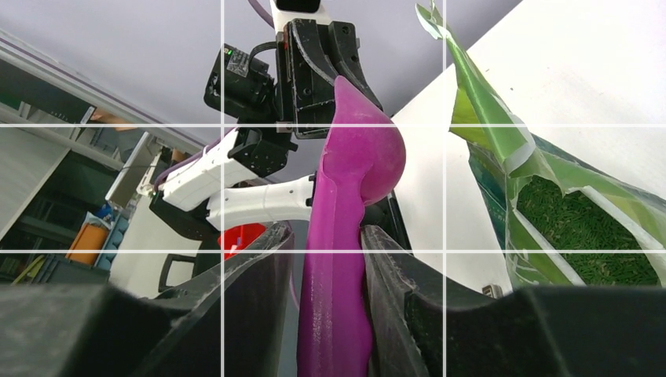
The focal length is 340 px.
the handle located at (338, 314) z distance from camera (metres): 0.106
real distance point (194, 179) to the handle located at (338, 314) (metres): 0.447
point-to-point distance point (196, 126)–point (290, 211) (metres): 0.383
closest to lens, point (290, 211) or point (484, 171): point (484, 171)
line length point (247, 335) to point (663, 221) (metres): 0.233
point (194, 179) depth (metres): 0.501
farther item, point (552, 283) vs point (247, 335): point (552, 283)
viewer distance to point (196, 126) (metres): 0.781
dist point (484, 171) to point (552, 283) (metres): 0.135
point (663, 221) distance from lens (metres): 0.186
